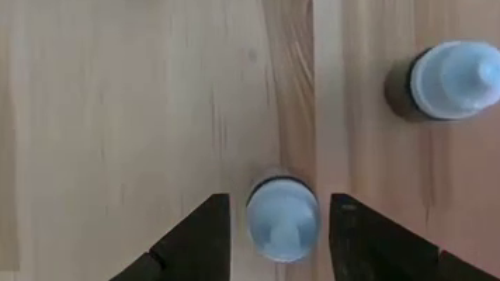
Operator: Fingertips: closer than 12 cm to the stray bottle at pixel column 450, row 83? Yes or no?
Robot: Yes
